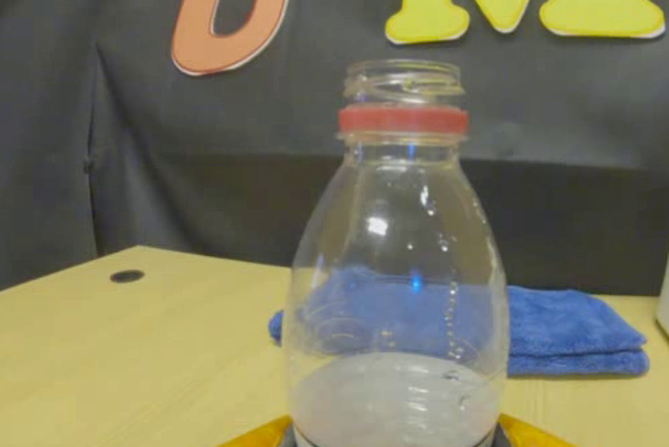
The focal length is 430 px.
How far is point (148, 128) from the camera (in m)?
0.755
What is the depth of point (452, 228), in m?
0.093
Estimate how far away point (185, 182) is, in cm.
72.9
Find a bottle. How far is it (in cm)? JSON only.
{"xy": [399, 288], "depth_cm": 8.8}
